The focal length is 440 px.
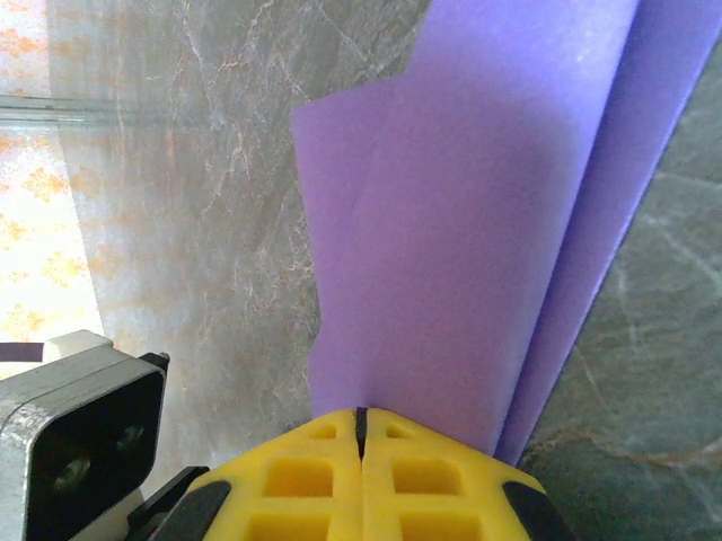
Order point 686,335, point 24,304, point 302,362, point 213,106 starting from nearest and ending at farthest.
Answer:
point 686,335, point 302,362, point 213,106, point 24,304

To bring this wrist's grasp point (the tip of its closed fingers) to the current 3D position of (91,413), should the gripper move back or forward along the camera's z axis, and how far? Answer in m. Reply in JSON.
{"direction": "forward", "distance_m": 0.019}

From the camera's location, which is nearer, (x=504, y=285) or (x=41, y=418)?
(x=504, y=285)

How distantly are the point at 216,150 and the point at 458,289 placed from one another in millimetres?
121

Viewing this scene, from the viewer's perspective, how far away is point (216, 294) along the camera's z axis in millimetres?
192

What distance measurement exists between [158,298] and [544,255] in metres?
0.28

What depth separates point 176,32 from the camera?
17.5 centimetres

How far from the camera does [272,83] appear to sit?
12.1cm

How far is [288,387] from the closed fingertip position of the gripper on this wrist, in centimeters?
6.1

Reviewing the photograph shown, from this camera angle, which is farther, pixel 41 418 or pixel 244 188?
pixel 244 188

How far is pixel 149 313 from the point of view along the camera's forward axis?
1.059 ft

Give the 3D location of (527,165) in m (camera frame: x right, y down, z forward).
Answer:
(0.023, -0.015, 0.063)

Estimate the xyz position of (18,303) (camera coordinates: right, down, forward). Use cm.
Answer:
(-51.3, 5.5, 64.6)

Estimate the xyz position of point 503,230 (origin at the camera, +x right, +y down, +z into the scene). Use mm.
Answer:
(21, -6, 68)

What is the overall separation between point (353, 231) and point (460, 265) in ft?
0.10

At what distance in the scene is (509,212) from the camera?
66 millimetres

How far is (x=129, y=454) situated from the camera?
130 mm

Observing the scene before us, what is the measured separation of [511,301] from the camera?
0.07 meters

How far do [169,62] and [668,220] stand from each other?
0.653 ft

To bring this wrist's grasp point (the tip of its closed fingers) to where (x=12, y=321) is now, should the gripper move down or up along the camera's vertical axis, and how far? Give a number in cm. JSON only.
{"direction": "down", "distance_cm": 4.5}

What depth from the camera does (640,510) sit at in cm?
6.1

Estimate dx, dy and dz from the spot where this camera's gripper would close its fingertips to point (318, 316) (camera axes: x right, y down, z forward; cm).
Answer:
(-1.3, -2.1, 2.9)

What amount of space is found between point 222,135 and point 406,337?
0.353 ft

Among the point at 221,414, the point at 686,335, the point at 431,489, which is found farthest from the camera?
the point at 221,414

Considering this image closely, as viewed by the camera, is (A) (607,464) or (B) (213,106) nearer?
(A) (607,464)

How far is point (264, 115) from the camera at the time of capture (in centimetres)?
12.8

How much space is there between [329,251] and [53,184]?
0.80 meters
